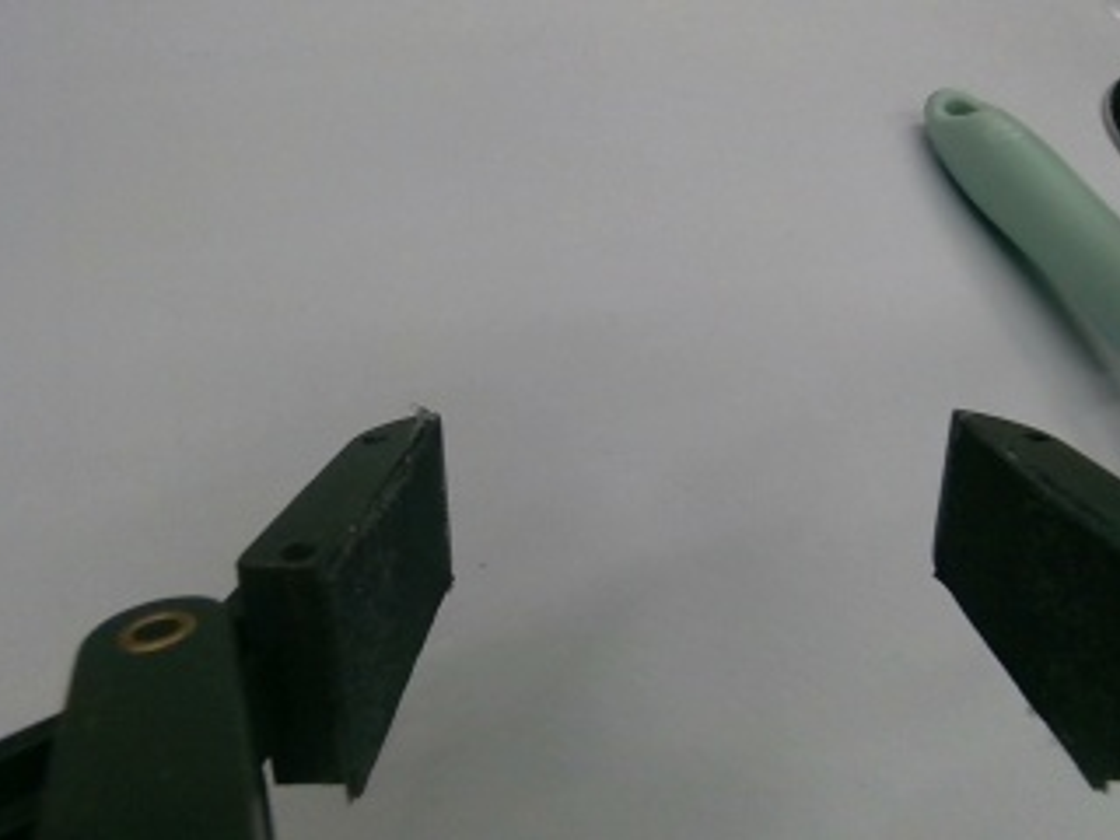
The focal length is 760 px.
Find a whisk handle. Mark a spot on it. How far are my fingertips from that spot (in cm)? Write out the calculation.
Where the fingertips would meet: pixel (681, 471), depth ≈ 11.4 cm
Whisk handle: pixel (1118, 285), depth ≈ 19.0 cm
Forward = object depth − fingertip depth = 19.0 − 11.4 = 7.6 cm
Right of the fingertips ≈ 11.7 cm
Down from the fingertips ≈ -4.2 cm
Straight-line distance = √(forward² + right² + down²) = √(7.6² + 11.7² + (-4.2)²) = 14.6 cm
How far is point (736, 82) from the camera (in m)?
0.274
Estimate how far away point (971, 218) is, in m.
0.239
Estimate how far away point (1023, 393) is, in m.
0.193
